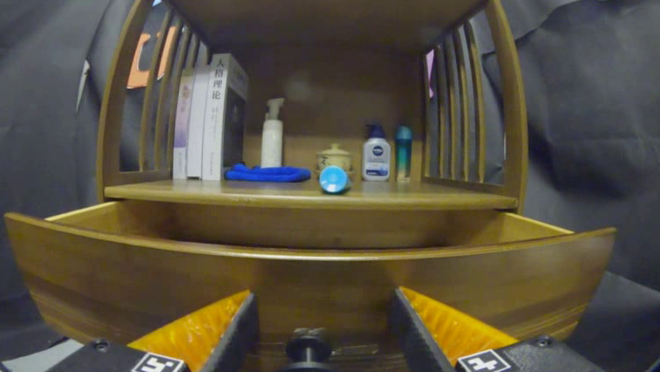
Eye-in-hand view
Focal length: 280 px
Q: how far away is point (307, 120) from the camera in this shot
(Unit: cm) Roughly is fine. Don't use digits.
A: sixty-four centimetres
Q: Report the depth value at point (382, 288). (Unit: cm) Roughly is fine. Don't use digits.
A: fourteen centimetres
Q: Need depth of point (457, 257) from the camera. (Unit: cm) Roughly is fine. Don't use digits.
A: fourteen centimetres
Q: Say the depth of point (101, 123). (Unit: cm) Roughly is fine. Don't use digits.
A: twenty-five centimetres
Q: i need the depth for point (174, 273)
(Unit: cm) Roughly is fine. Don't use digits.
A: thirteen centimetres
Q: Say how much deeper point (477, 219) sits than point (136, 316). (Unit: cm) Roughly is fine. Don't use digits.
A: twenty-two centimetres
